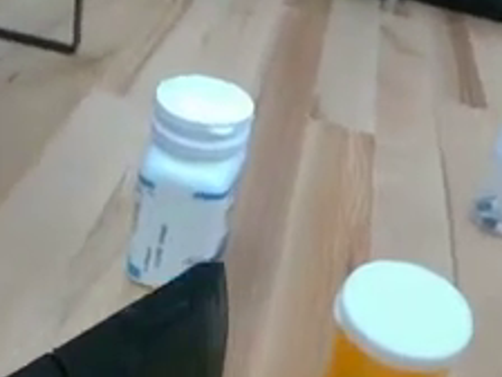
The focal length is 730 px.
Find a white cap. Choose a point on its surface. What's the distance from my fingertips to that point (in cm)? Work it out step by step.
Where the fingertips would meet: at (406, 294), depth: about 11.0 cm
White cap: at (404, 313), depth: about 23.4 cm
Forward = object depth - fingertip depth = 23.4 - 11.0 = 12.4 cm
Right of the fingertips: about 1.1 cm
Down from the fingertips: about 2.8 cm
Total distance = sqrt(forward^2 + right^2 + down^2) = sqrt(12.4^2 + 1.1^2 + 2.8^2) = 12.8 cm
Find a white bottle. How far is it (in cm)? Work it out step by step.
Pixel: (193, 158)
Edge pixels: (139, 173), (233, 192)
Apparent span = sqrt((233 - 139)^2 + (192 - 173)^2) = 96 px
Actual span: about 3.7 cm
Distance from the camera = focal length * actual span / apparent span = 730 * 3.7 / 96 = 28.1 cm
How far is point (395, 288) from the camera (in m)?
0.242
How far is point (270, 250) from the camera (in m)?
0.349
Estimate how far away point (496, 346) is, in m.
0.330
